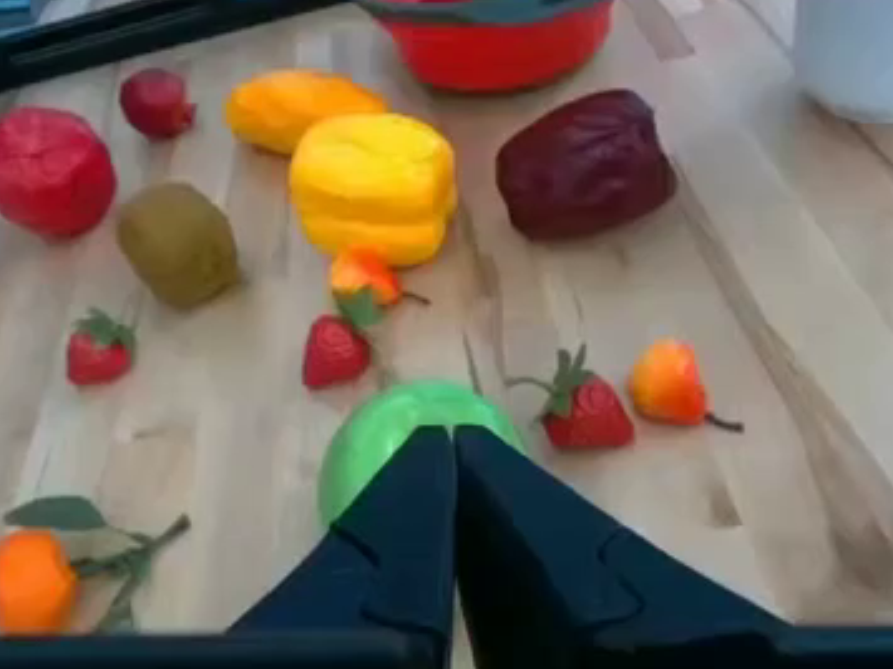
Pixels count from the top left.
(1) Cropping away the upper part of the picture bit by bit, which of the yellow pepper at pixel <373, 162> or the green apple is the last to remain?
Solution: The green apple.
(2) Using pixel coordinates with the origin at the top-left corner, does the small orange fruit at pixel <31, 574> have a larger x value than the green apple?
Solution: No.
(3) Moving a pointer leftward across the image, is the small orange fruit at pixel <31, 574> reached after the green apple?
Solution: Yes.
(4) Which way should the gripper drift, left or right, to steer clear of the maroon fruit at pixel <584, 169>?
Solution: Left.
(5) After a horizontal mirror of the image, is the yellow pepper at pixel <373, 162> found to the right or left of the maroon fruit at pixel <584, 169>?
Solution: Right.
